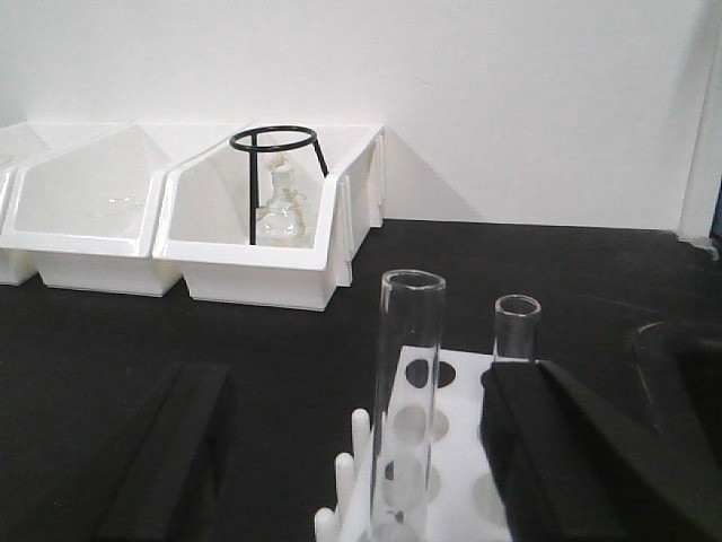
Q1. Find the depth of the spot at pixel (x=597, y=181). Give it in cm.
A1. 59.1 centimetres.

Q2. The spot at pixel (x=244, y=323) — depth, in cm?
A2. 47.3 centimetres.

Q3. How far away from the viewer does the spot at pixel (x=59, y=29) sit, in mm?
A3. 660 millimetres.

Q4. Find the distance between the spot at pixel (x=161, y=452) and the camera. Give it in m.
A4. 0.085 metres.

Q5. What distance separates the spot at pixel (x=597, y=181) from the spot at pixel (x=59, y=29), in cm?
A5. 63.2 centimetres.

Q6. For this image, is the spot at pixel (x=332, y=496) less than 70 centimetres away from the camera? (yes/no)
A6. Yes.

